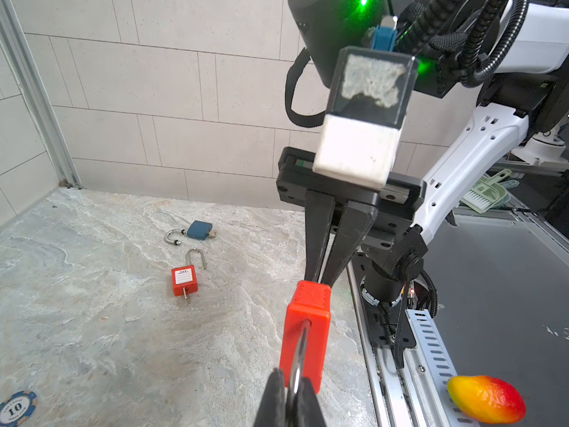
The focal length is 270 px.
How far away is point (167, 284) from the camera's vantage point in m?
0.47

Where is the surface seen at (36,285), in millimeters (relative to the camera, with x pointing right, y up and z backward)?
(-421, -114, -443)

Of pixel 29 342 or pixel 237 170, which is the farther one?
pixel 237 170

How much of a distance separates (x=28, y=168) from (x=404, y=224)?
82.1 centimetres

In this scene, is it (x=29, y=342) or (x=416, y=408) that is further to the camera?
(x=29, y=342)

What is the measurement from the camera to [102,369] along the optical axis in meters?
0.34

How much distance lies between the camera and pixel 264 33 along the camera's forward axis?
571 millimetres

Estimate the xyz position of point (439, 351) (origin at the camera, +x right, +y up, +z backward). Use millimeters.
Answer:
(240, -201, -401)

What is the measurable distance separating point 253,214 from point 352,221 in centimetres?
50.2

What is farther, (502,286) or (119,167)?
(119,167)

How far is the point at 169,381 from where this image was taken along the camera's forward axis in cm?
34.0

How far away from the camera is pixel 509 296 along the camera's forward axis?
508 mm

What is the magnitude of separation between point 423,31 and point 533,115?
0.37 m

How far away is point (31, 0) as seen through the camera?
0.55m

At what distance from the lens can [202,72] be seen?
60.9 centimetres

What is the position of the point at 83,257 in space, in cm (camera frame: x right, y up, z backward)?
(-38.3, -7.9, -50.3)

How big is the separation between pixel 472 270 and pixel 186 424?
0.59m

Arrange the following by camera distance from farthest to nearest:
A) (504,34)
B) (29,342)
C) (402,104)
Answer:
1. (29,342)
2. (504,34)
3. (402,104)

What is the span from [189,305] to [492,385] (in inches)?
17.30

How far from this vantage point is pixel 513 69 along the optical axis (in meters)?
0.30

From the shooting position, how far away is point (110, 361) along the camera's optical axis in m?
0.35

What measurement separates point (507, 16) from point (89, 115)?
2.583ft

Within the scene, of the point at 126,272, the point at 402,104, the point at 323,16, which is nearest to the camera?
the point at 402,104
